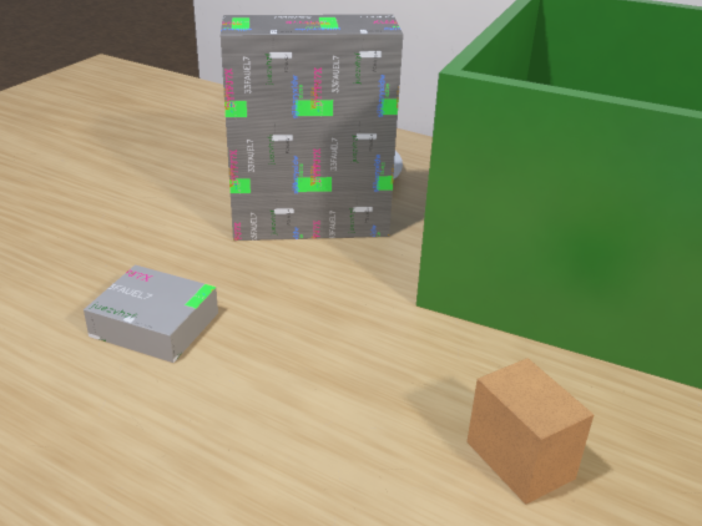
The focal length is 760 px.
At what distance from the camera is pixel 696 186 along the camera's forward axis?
1.772 ft

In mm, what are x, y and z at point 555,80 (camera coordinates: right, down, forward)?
(221, -198, 833)

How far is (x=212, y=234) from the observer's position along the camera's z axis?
2.590ft

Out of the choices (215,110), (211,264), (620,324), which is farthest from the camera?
(215,110)

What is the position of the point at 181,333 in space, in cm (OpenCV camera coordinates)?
(-13.9, 5.8, 62.3)

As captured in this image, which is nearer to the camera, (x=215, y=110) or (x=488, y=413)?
(x=488, y=413)

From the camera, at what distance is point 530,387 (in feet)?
1.711

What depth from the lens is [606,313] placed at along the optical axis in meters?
0.621

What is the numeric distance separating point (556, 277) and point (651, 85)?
297 mm

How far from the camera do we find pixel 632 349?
0.627 meters

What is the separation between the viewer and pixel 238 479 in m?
0.527

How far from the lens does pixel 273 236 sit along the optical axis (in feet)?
2.565

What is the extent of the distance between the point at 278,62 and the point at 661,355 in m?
0.407

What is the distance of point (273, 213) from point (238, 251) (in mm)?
51

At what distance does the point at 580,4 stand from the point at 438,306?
353 mm

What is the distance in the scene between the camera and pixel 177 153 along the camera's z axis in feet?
3.099

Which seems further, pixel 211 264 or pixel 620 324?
pixel 211 264
